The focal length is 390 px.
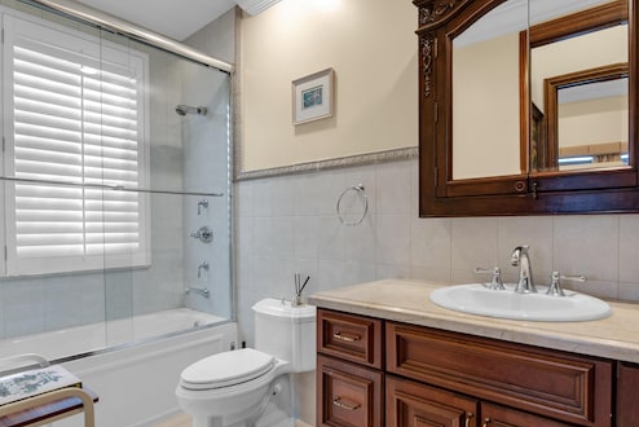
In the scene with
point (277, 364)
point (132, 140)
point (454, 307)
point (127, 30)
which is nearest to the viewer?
point (454, 307)

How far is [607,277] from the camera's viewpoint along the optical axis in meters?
1.24

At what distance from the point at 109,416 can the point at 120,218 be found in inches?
52.1

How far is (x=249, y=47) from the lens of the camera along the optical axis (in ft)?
8.90

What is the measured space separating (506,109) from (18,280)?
9.53 ft

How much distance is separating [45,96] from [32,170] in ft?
1.56

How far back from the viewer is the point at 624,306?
3.71ft

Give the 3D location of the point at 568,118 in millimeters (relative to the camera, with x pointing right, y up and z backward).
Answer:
(871, 331, -1299)

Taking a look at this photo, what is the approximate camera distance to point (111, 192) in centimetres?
284

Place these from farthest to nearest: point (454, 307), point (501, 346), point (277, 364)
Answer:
1. point (277, 364)
2. point (454, 307)
3. point (501, 346)

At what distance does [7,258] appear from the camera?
2492 millimetres

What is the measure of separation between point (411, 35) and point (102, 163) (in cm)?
224

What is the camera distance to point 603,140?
3.99ft

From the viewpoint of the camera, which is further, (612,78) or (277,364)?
(277,364)

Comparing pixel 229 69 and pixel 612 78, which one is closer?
pixel 612 78

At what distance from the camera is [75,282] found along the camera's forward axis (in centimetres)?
273

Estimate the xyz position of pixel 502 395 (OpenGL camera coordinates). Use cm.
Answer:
(49, -48, -96)

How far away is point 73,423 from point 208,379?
0.83 meters

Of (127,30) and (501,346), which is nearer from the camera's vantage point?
(501,346)

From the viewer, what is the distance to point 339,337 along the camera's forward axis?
1356mm

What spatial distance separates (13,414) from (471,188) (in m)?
1.74

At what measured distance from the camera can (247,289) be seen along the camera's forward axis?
264 centimetres

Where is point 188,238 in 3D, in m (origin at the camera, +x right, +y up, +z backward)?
(-0.98, -0.20, -3.02)
